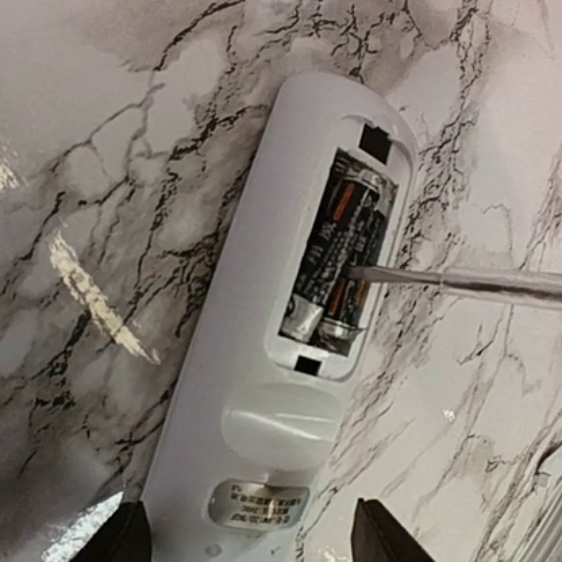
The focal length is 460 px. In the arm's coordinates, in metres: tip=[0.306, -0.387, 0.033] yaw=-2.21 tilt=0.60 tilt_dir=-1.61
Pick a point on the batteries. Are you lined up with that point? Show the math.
Batteries: at (335, 258)
Where the gripper would land if lowered vertically: (247, 520)
Error right in the picture ~ 0.025 m
Error up in the picture ~ 0.058 m
Picture right, in the arm's axes = (cos(yaw), sin(yaw)) = (cos(-2.21), sin(-2.21)) = (-0.597, -0.803)
Picture up, in the arm's axes = (-sin(yaw), cos(yaw)) = (0.803, -0.597)
Move = error right * picture right + error up * picture up = 0.025 * (-0.597, -0.803) + 0.058 * (0.803, -0.597) = (0.032, -0.055) m
New position = tip + move = (0.306, -0.387) + (0.032, -0.055) = (0.338, -0.442) m
Distance to move = sqrt(0.032**2 + (-0.055)**2) = 0.064 m
Lined up (within 0.02 m)? 0.064 >= 0.02, so no
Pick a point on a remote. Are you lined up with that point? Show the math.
Remote: at (212, 401)
Where the gripper would land if lowered vertically: (247, 520)
Error right in the picture ~ -0.005 m
Error up in the picture ~ 0.029 m
Picture right, in the arm's axes = (cos(yaw), sin(yaw)) = (cos(-2.21), sin(-2.21)) = (-0.597, -0.803)
Picture up, in the arm's axes = (-sin(yaw), cos(yaw)) = (0.803, -0.597)
Move = error right * picture right + error up * picture up = -0.005 * (-0.597, -0.803) + 0.029 * (0.803, -0.597) = (0.026, -0.013) m
New position = tip + move = (0.306, -0.387) + (0.026, -0.013) = (0.332, -0.400) m
Distance to move = sqrt(0.026**2 + (-0.013)**2) = 0.029 m
Lined up (within 0.02 m)? 0.029 >= 0.02, so no
